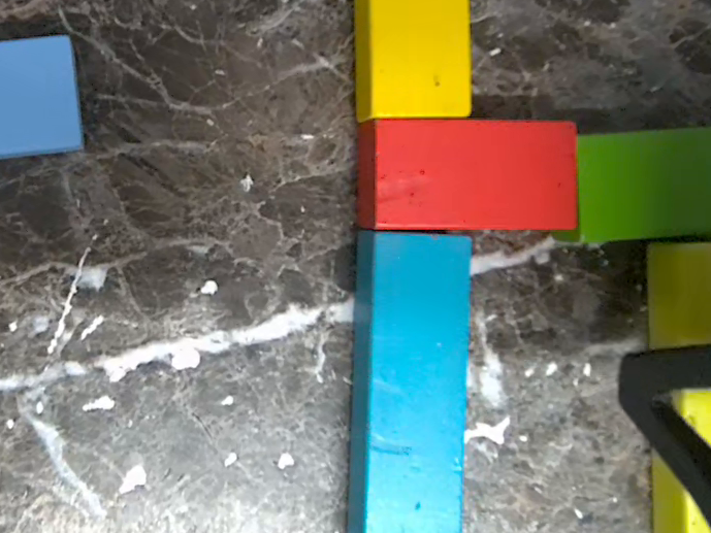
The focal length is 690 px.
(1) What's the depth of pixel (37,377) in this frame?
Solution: about 18.8 cm
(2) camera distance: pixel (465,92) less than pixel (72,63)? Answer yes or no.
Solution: no
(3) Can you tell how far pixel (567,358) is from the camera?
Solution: about 23.9 cm
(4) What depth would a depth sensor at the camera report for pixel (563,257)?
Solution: about 23.7 cm
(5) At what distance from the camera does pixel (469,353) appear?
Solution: about 22.9 cm
